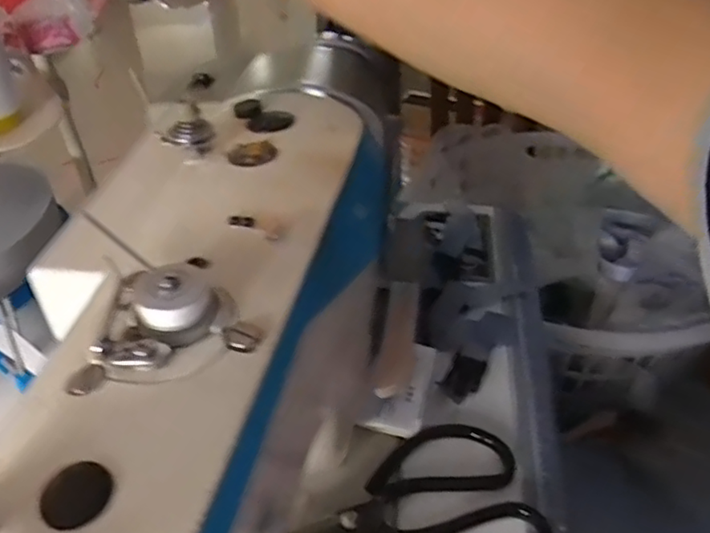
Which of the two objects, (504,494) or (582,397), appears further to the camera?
(582,397)

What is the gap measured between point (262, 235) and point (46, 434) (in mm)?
114

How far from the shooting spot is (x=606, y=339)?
0.700 metres

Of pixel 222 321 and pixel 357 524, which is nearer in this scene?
pixel 222 321

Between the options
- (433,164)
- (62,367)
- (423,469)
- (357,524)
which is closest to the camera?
(62,367)

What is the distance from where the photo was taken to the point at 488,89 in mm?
327

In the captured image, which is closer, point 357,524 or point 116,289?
point 116,289

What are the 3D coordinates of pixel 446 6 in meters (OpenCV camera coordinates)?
(0.045, -0.128, 0.303)

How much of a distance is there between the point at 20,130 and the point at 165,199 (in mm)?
289

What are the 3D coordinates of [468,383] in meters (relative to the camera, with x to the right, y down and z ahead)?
(0.089, 0.092, 0.489)

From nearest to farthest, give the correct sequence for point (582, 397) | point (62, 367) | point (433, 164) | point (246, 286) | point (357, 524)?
point (62, 367) → point (246, 286) → point (357, 524) → point (582, 397) → point (433, 164)

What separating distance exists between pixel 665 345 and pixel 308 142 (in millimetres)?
540

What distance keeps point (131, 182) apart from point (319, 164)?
93 mm

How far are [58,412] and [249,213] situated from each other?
115 millimetres

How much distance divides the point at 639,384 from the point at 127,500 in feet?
2.414

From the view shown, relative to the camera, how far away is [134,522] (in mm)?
157

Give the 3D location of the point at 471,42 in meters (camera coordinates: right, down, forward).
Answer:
(0.058, -0.112, 0.310)

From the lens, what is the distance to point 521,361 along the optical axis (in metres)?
0.505

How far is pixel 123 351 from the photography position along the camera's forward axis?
197mm

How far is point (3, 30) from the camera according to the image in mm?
489

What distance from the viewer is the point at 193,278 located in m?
0.213

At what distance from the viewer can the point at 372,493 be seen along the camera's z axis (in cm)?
41.4

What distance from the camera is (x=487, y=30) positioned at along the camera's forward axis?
1.002 ft
